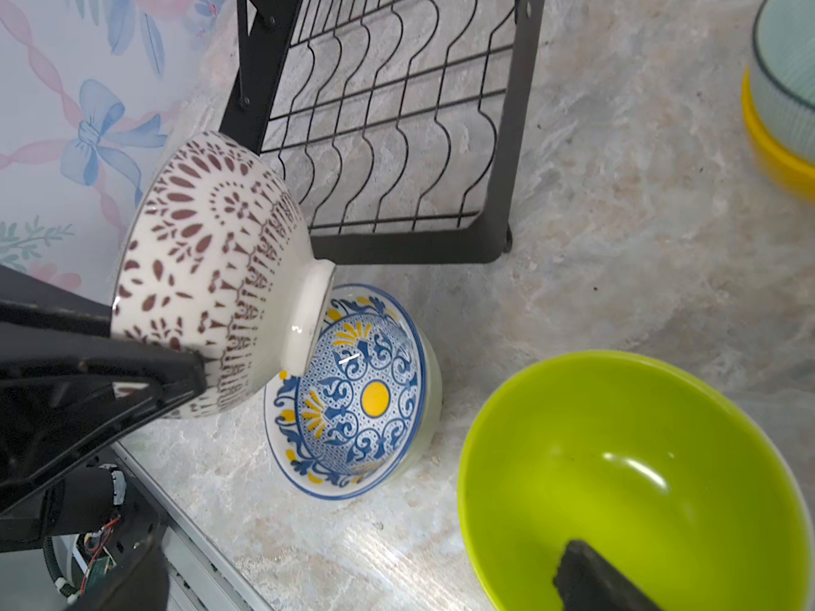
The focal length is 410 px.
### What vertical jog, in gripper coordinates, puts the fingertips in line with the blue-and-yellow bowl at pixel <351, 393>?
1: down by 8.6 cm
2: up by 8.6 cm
1

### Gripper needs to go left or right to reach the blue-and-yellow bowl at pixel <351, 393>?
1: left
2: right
1

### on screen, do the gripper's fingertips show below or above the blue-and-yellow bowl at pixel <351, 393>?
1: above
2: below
2

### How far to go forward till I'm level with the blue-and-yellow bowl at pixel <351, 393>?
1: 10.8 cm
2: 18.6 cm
2

